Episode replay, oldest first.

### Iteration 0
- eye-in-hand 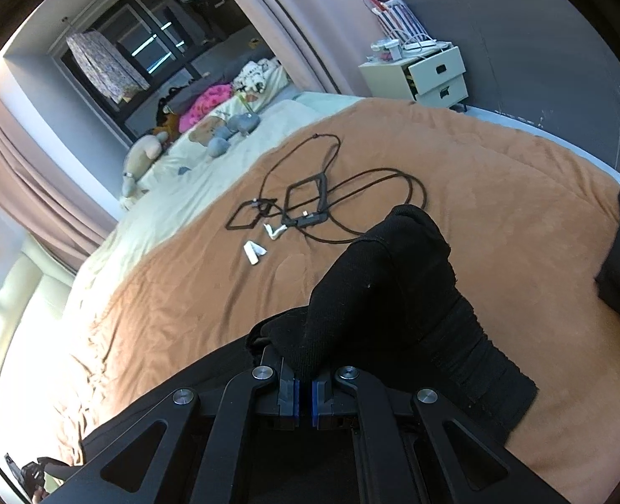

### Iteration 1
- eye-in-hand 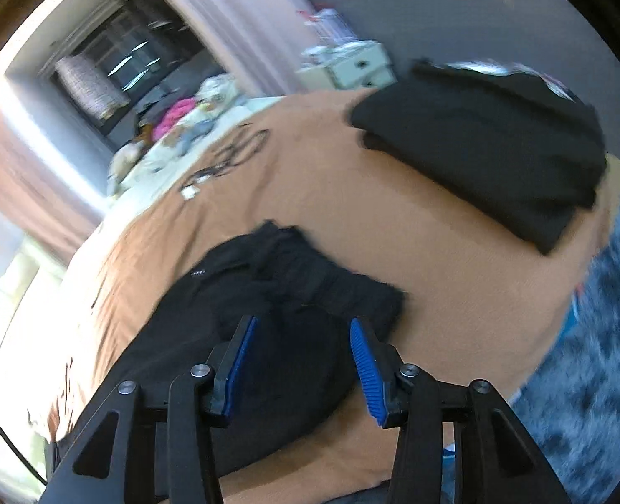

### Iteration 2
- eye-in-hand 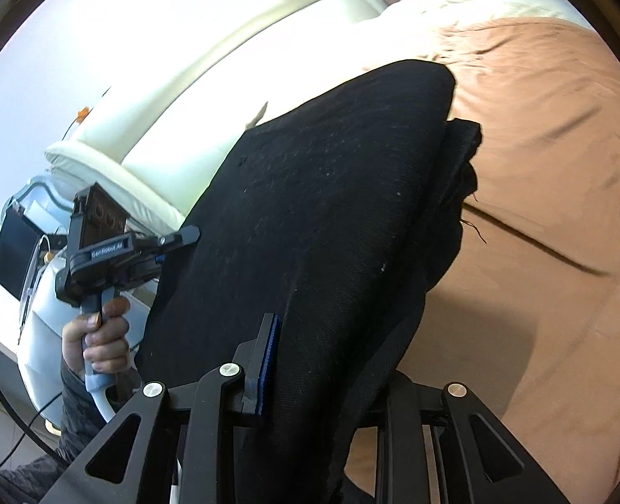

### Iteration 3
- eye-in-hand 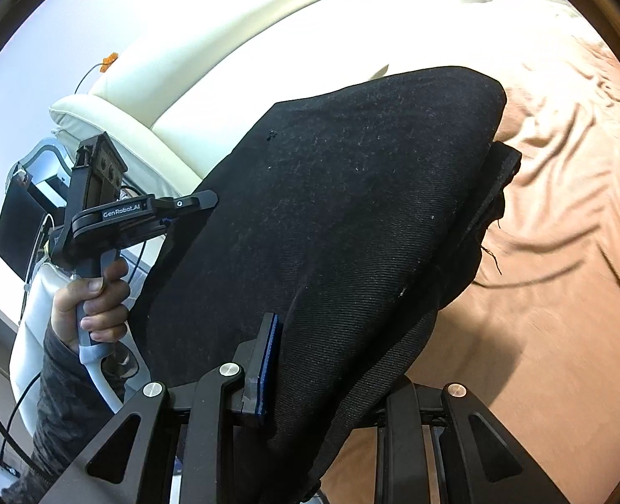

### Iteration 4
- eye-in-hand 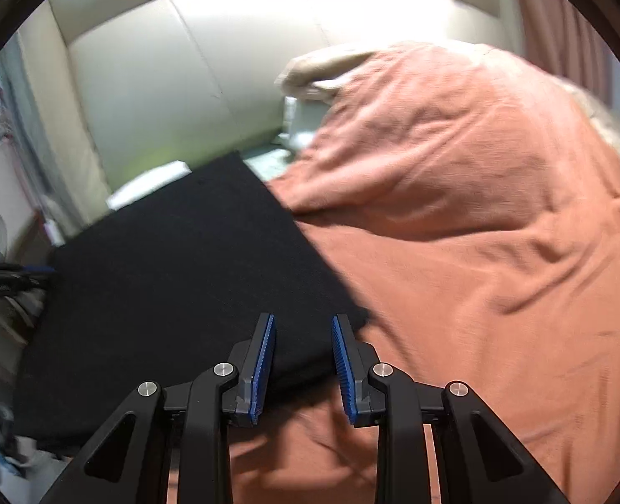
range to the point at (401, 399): 0.065 meters.
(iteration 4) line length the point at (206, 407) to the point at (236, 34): 0.694 meters.
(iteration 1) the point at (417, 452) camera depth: 0.044 meters.
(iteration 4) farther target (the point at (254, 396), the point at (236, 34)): The point at (236, 34).
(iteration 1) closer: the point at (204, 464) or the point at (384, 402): The point at (204, 464).
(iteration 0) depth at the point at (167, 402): 0.060 meters.
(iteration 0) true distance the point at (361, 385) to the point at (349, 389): 0.004 meters.
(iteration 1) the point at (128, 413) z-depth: 0.049 meters.
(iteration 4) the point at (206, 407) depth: 0.060 meters.
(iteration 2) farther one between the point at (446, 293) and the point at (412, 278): The point at (446, 293).
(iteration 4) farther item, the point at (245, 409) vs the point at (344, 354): The point at (344, 354).
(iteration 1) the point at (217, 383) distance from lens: 0.069 meters.
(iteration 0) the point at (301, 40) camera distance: 1.047 meters.
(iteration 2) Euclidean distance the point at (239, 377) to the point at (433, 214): 0.079 meters.
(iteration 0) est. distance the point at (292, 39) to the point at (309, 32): 0.102 meters.
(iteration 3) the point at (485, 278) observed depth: 0.226 meters.
